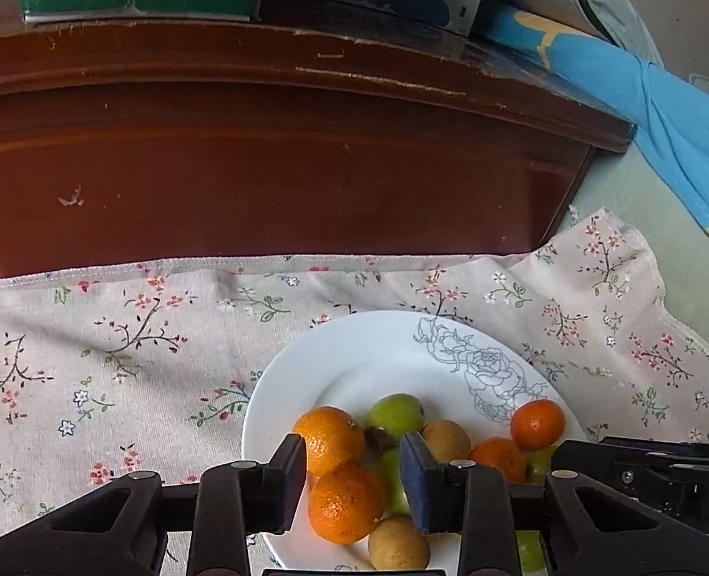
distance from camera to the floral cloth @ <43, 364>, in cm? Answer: 21.1 centimetres.
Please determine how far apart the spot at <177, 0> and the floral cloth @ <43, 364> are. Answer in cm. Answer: 19.6 centimetres.
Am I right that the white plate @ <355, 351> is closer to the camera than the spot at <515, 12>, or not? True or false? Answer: True.
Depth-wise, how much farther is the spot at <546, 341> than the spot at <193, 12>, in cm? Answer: 16.9 centimetres.
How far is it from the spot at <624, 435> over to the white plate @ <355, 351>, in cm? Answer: 21.1 centimetres.
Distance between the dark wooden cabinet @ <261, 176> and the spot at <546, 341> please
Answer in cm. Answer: 24.3 centimetres.
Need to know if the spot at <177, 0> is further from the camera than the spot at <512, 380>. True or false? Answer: False.
